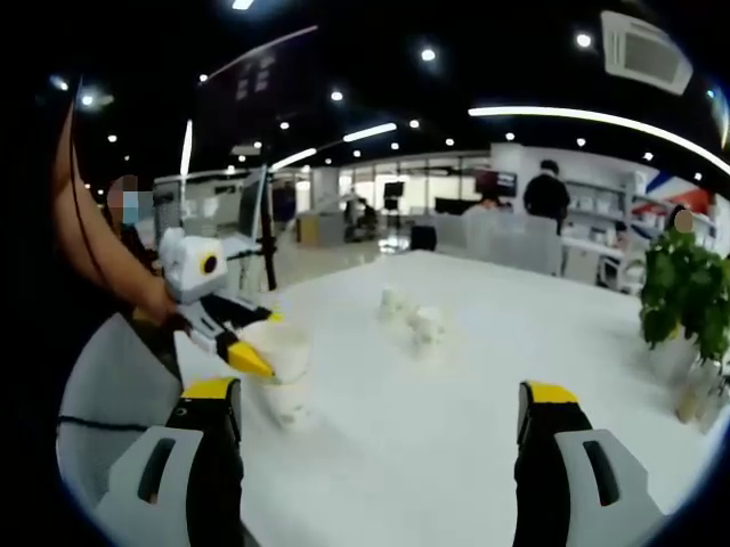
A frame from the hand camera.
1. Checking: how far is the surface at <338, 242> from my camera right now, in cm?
It's about 556.3 centimetres away.
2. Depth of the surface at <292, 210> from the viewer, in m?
The camera is 5.692 metres from the surface at <292, 210>.
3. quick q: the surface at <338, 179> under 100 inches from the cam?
no
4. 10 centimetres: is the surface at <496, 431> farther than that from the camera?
yes
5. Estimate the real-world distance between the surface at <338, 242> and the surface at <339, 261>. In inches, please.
~51.0 inches
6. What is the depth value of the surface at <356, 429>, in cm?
Looks like 26.1 centimetres.
